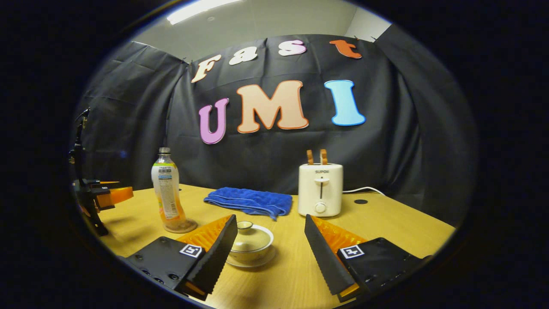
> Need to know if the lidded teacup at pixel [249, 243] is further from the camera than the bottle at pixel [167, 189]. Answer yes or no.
No.
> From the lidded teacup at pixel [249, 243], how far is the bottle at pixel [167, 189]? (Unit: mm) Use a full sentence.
The segment joining the lidded teacup at pixel [249, 243] and the bottle at pixel [167, 189] has a length of 206 millimeters.
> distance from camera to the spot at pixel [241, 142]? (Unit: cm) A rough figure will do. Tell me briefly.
The depth of the spot at pixel [241, 142] is 73 centimeters.
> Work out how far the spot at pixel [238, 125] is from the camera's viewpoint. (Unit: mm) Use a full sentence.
The spot at pixel [238, 125] has a depth from the camera of 731 millimeters.
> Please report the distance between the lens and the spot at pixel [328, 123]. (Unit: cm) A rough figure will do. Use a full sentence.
The range from the camera to the spot at pixel [328, 123] is 62 centimeters.
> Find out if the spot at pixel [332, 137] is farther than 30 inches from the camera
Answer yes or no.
No.
